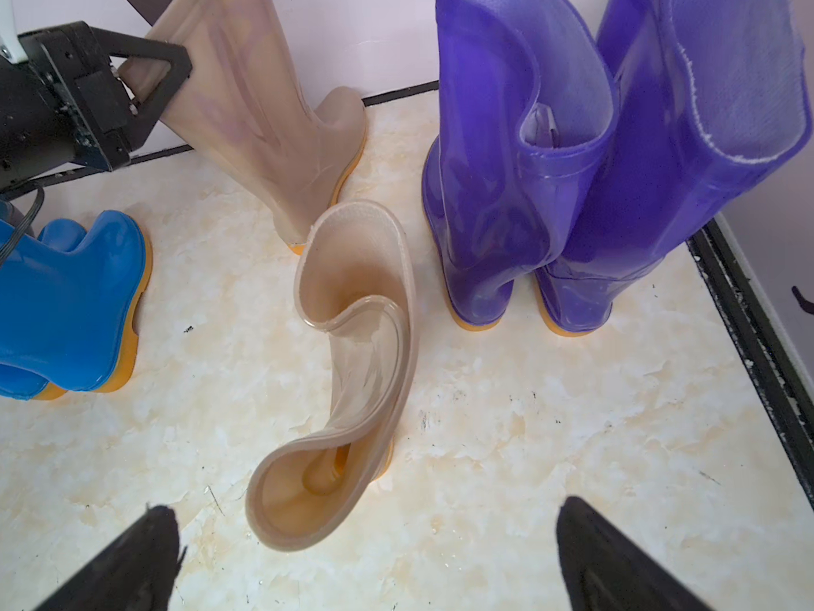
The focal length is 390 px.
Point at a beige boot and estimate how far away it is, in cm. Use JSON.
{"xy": [241, 113], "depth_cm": 32.0}
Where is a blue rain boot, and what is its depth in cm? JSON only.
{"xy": [44, 320], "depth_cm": 38.3}
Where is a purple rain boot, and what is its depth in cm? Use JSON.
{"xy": [526, 82], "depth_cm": 19.8}
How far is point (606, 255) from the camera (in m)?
0.230
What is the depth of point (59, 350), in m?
0.401
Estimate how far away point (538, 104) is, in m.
0.188
